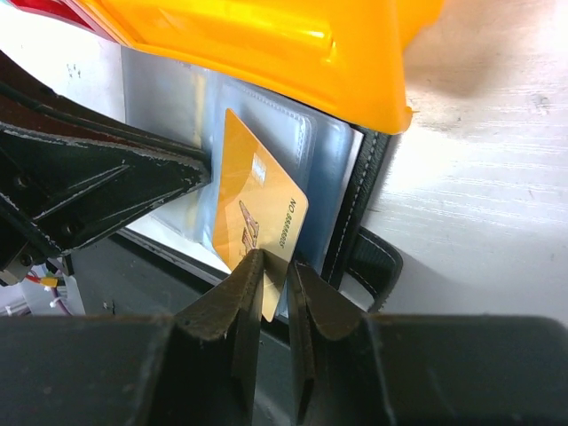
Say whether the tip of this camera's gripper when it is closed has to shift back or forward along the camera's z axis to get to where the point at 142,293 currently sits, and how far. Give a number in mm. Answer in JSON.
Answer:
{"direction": "forward", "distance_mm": 141}

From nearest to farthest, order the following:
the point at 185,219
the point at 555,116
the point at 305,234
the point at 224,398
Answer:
the point at 224,398 → the point at 555,116 → the point at 305,234 → the point at 185,219

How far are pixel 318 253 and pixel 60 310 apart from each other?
0.484 meters

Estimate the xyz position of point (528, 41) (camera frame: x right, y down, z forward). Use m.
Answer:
(0.059, -0.041, 0.082)

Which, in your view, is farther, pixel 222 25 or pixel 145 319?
pixel 222 25

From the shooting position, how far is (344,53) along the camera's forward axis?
0.208 feet

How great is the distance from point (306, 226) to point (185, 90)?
0.091 meters

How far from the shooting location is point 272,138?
0.440ft

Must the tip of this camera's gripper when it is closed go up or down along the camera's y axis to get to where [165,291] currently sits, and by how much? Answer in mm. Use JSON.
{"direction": "down", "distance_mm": 41}

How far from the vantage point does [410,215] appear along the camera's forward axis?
0.115m

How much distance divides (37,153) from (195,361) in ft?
0.478

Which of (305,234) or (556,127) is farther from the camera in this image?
(305,234)

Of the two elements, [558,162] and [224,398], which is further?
[558,162]

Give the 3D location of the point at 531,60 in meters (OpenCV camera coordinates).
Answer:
(0.060, -0.036, 0.083)

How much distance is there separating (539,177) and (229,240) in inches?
4.85

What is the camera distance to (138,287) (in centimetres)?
29.1

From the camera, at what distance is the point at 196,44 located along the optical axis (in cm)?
10.6

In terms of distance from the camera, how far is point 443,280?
114 millimetres

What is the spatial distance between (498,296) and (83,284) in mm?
405

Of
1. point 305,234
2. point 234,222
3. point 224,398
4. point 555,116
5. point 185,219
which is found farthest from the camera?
point 185,219

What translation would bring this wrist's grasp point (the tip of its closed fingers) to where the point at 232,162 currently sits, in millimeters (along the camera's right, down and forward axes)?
(-19, -40, 2)

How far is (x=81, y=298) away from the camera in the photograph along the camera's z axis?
0.408 meters

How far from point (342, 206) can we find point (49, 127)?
0.124 meters

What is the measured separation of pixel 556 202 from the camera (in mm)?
88

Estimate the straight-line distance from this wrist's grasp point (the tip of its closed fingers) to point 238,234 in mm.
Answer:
23

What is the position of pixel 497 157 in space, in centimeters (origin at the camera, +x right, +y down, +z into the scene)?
(5.8, -1.5, 9.4)

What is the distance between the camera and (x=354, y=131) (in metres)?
0.114
